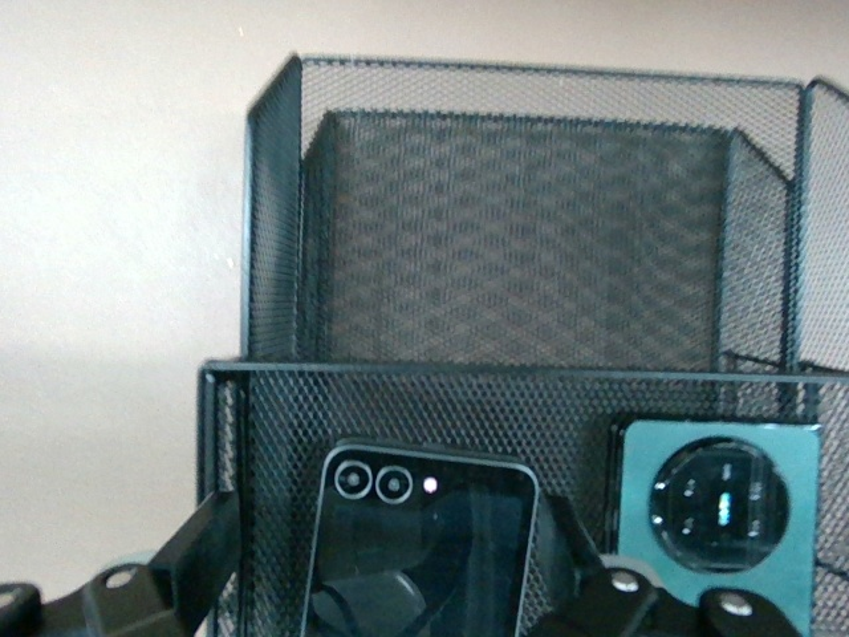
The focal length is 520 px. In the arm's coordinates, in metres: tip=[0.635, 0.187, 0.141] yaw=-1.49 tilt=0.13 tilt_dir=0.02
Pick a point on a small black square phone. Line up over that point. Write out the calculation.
Small black square phone: at (418, 547)
Where the gripper would land: (394, 502)
Gap right in the picture: about 0.007 m
Gap up in the picture: about -0.015 m
Picture right, in the arm's axes = (cos(yaw), sin(yaw)) = (cos(-1.49), sin(-1.49)) = (0.081, -0.997)
Picture up, in the arm's axes = (-sin(yaw), cos(yaw)) = (0.997, 0.081)
Move = gap right * picture right + gap up * picture up = 0.007 * (0.081, -0.997) + (-0.015) * (0.997, 0.081) = (-0.014, -0.008) m
New position = tip + move = (0.635, 0.187) + (-0.014, -0.008) = (0.621, 0.179) m
Length of the move = sqrt((-0.014)^2 + (-0.008)^2) = 0.016 m
Lined up before the move (within 0.02 m)? 0.016 < 0.02, so yes
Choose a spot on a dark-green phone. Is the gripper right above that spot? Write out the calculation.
Dark-green phone: at (717, 522)
Where the gripper would land: (394, 502)
Gap right in the picture: about 0.108 m
Gap up in the picture: about -0.009 m
Picture right, in the arm's axes = (cos(yaw), sin(yaw)) = (cos(-1.49), sin(-1.49)) = (0.081, -0.997)
Picture up, in the arm's axes = (-sin(yaw), cos(yaw)) = (0.997, 0.081)
Move = gap right * picture right + gap up * picture up = 0.108 * (0.081, -0.997) + (-0.009) * (0.997, 0.081) = (0.000, -0.108) m
New position = tip + move = (0.635, 0.187) + (0.000, -0.108) = (0.635, 0.079) m
Length of the move = sqrt(0.000^2 + (-0.108)^2) = 0.108 m
Lined up (within 0.02 m)? 0.108 >= 0.02, so no
